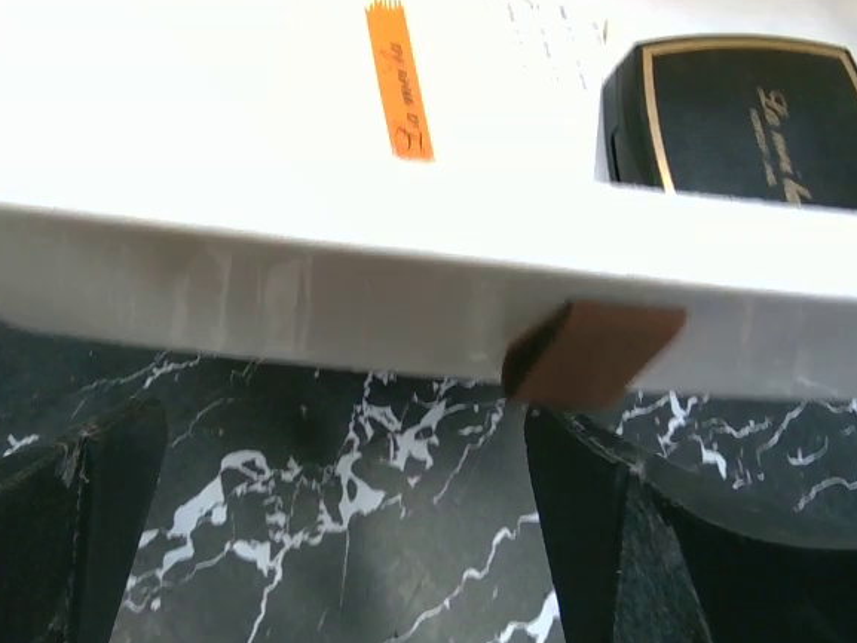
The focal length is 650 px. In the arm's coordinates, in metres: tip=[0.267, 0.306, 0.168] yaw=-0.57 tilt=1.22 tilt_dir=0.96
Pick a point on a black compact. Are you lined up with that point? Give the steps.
Black compact: pixel (755, 126)
Spot straight below the gripper: (315, 486)
Gap right in the image: about 0.098 m
Gap up in the image: about 0.064 m
Image right, in the arm's axes = (cos(yaw), sin(yaw)) = (cos(-0.57), sin(-0.57)) = (0.842, -0.540)
Image up, in the arm's axes = (-sin(yaw), cos(yaw)) = (0.540, 0.842)
Move = gap right * image right + gap up * image up = 0.098 * (0.842, -0.540) + 0.064 * (0.540, 0.842) = (0.117, 0.001) m
Goal = tip + move = (0.267, 0.306) + (0.117, 0.001) = (0.384, 0.307) m
Distance to move = sqrt(0.117^2 + 0.001^2) = 0.117 m
Lined up (within 0.02 m)? 0.117 >= 0.02, so no
